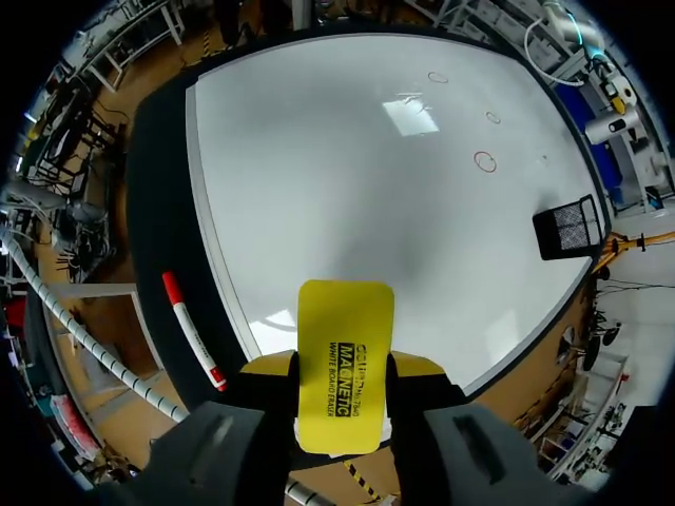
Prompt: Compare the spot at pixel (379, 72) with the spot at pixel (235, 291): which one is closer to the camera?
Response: The spot at pixel (235, 291).

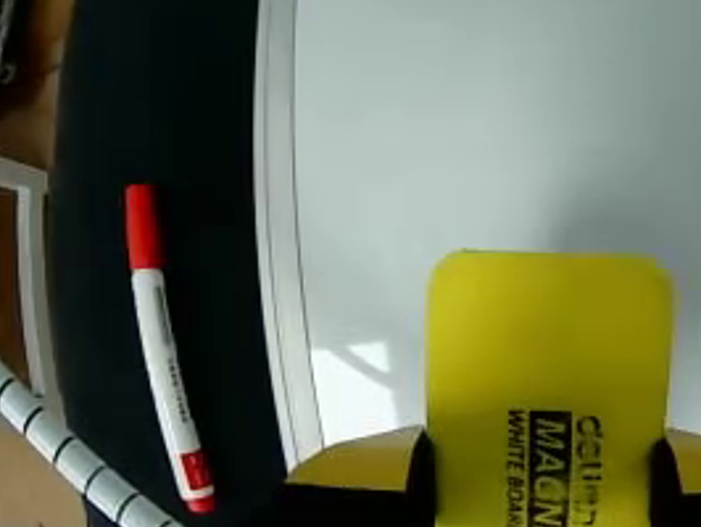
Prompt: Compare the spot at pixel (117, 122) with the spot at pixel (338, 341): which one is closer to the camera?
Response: The spot at pixel (338, 341).

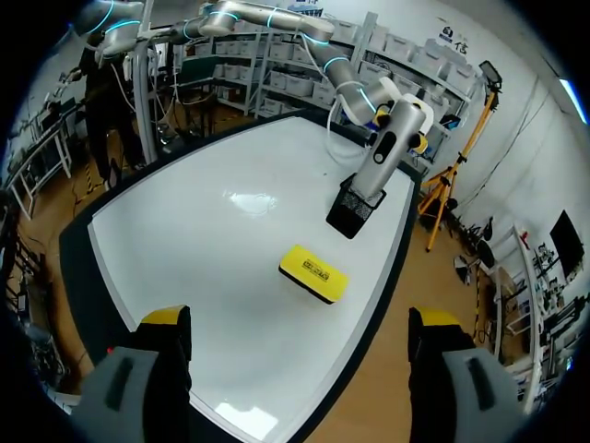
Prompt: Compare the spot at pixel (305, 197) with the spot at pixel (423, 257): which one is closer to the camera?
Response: The spot at pixel (305, 197).

